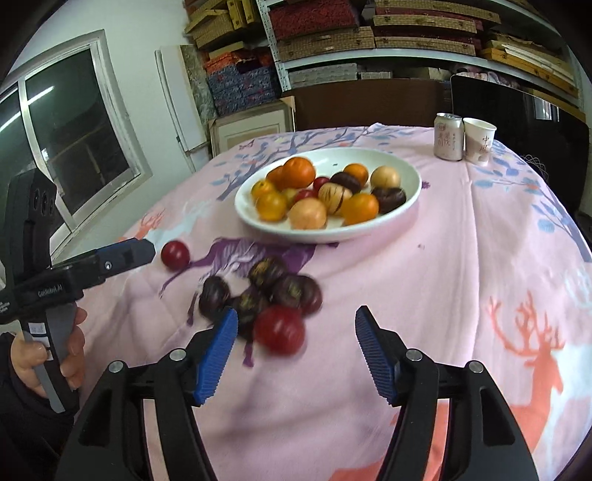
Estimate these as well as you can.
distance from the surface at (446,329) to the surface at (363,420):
3.6 inches.
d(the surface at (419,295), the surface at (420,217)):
4.6 inches.
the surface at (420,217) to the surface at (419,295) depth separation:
2.8 inches.
